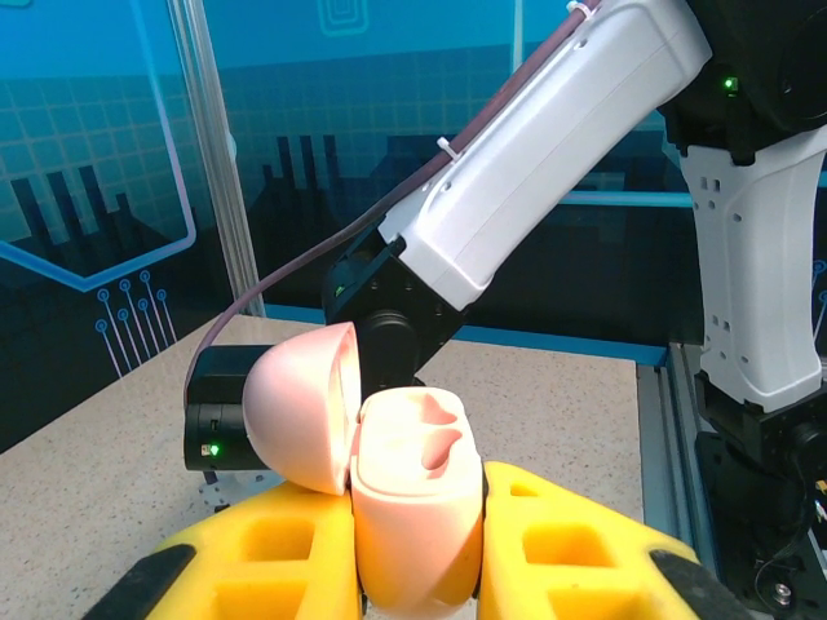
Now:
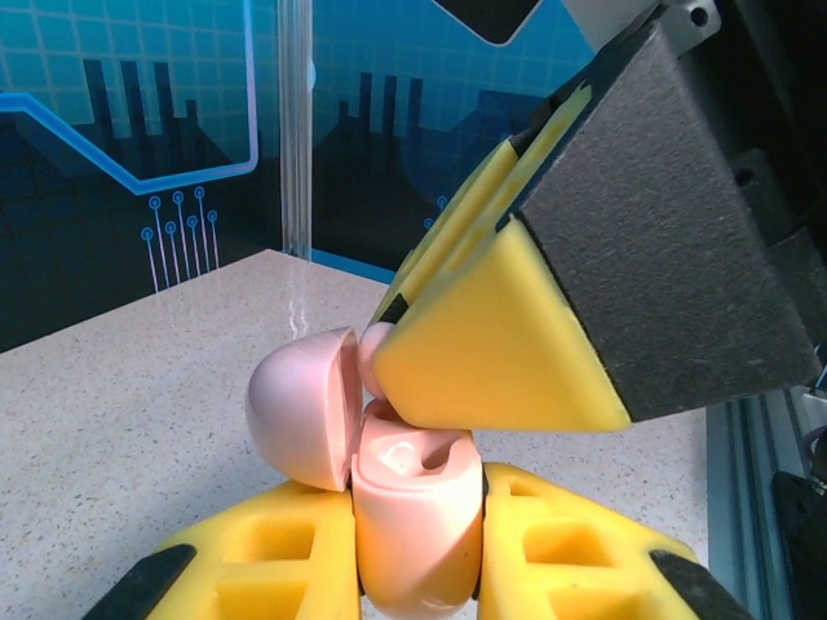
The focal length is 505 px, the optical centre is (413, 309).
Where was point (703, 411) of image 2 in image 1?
[634, 390]
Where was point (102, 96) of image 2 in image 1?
[35, 209]
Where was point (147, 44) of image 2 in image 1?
[70, 153]
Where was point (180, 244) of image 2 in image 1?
[135, 328]
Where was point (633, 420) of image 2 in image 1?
moved
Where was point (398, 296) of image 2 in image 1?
moved
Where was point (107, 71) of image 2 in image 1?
[36, 186]
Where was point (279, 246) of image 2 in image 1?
[232, 308]
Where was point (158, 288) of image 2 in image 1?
[121, 374]
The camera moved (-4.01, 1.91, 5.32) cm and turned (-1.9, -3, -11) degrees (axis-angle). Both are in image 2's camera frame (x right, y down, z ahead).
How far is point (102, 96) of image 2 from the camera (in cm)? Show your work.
In image 1: (35, 209)
Lens distortion: small
With the camera's turn undone = (35, 209) rotated by (1.9, 3, 11) degrees = (98, 129)
Shift in y = 129 - 96 = 33 px
Pixels from centre = 129 - 309 = -180 px
Depth = (focal length · move down - pixels from centre · move ahead) / shift = (505 · 1.91 - (-180) · 5.32) / 33 = (964.55 - (-957.6)) / 33 = 1922.15 / 33 = 58.2 cm
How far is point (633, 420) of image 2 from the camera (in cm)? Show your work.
In image 1: it moved, so can't triangulate
Estimated depth ≈ 7.4 cm
